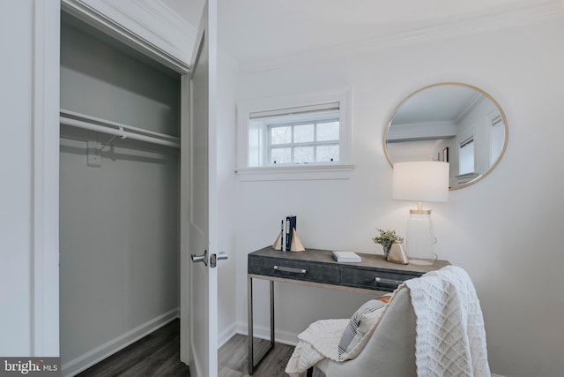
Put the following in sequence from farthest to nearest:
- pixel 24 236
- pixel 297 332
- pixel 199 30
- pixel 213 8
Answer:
pixel 297 332 > pixel 199 30 > pixel 213 8 > pixel 24 236

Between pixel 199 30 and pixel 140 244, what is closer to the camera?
pixel 199 30

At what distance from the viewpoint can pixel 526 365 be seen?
5.53 ft

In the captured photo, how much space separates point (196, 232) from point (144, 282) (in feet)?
3.92

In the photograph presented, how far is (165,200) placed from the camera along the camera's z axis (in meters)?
2.62

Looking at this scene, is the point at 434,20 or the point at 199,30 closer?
the point at 199,30

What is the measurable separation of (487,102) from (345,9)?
1.14 metres

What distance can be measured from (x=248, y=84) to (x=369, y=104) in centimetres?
112

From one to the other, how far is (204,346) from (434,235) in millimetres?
1657

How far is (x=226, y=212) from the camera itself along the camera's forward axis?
7.72 ft

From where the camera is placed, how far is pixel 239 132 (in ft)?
8.12

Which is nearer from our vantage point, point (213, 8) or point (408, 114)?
point (213, 8)

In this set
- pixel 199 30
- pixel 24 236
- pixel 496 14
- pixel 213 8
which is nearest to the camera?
pixel 24 236

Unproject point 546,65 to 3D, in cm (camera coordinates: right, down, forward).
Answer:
(168, -78, 169)

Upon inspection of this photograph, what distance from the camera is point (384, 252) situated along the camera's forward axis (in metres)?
1.88

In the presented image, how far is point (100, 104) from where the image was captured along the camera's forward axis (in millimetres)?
2039

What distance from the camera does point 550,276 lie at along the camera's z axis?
5.49 ft

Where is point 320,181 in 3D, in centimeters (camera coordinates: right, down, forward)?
(32, -6, 222)

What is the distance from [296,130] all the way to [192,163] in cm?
106

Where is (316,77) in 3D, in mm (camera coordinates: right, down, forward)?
(293, -934, 2236)

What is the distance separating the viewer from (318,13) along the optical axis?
175 centimetres

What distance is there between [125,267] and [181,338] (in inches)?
30.4

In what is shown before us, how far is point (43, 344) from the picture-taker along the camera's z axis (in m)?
1.04
